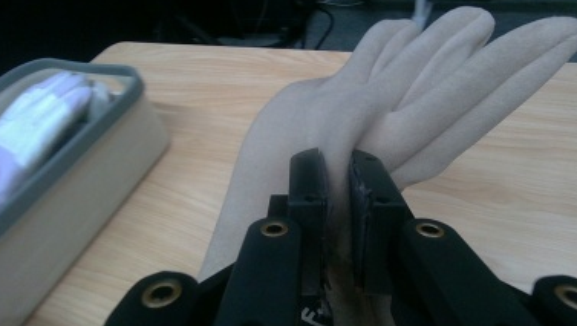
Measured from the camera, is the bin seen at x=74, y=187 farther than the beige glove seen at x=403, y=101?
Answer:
yep
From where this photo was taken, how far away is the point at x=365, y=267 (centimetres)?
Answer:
Looks like 7.7 cm.
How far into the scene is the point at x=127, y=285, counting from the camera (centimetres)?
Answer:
About 28.0 cm from the camera.
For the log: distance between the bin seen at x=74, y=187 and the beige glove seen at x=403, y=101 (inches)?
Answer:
approx 10.9 in
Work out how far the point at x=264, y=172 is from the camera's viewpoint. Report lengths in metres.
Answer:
Maybe 0.129 m.
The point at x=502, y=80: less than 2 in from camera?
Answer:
nope
